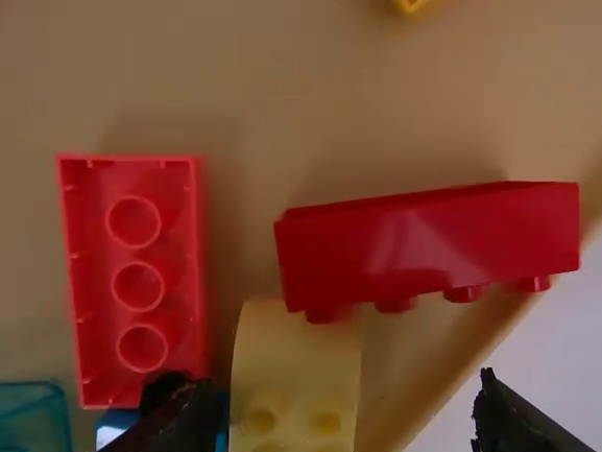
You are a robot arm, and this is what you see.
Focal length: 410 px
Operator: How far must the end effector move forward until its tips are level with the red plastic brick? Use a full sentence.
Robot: The fingertips would come level with the red plastic brick after a forward move of 0.4 in.
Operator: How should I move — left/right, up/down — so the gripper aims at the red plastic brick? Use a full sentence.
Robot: Lining up the fingers on the red plastic brick means moving them 0.7 in to the right and 1.4 in up.
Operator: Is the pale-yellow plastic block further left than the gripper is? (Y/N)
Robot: Y
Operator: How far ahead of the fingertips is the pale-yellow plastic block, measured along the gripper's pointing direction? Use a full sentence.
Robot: Depth-wise, along the approach, the pale-yellow plastic block lies in front of the fingers by 0.2 in.
